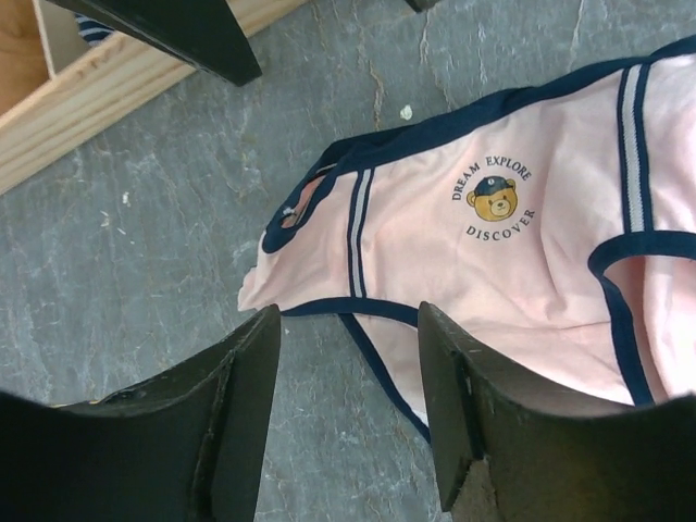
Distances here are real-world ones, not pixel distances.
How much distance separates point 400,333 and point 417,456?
0.062 m

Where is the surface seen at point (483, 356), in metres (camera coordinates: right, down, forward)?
(0.030, 0.021, 0.097)

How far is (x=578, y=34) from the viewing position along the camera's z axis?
0.631 feet

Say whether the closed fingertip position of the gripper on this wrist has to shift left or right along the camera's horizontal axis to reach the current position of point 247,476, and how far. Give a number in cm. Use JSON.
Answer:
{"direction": "left", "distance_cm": 2.4}

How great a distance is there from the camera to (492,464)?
0.072m

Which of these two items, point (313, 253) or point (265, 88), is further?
point (265, 88)

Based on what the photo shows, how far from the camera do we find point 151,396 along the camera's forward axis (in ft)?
0.244

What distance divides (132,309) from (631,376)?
0.290 m

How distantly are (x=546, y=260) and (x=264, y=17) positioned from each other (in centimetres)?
20.7

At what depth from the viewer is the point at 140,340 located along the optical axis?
0.286m

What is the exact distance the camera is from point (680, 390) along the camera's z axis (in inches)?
6.31

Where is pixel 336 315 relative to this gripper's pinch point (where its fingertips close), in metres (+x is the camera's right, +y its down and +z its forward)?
(-0.008, 0.010, 0.083)

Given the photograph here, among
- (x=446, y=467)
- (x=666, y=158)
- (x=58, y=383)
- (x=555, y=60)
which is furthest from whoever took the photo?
(x=58, y=383)

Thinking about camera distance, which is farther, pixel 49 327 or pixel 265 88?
pixel 49 327

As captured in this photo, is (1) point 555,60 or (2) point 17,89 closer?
(1) point 555,60

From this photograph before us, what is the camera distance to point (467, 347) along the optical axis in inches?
4.06

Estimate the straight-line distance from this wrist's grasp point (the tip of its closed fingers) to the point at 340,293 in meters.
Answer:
0.069

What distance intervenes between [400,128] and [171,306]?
0.602 ft

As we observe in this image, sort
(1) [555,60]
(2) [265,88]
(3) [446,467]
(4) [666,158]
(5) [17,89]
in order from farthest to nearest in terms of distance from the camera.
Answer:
1. (5) [17,89]
2. (2) [265,88]
3. (1) [555,60]
4. (4) [666,158]
5. (3) [446,467]

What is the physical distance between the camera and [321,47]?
0.791 ft

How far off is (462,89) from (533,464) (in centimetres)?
19.4

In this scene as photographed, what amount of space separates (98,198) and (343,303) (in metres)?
0.211

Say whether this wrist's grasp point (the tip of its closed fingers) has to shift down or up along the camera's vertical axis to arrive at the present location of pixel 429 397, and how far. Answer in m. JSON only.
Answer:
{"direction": "down", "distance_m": 0.022}

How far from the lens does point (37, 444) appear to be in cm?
4.0

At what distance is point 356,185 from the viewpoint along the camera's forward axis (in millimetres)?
209

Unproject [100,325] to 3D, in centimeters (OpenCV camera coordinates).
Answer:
(-18.0, 4.5, 30.1)

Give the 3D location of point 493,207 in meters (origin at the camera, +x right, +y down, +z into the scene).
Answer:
(0.066, -0.027, 0.203)
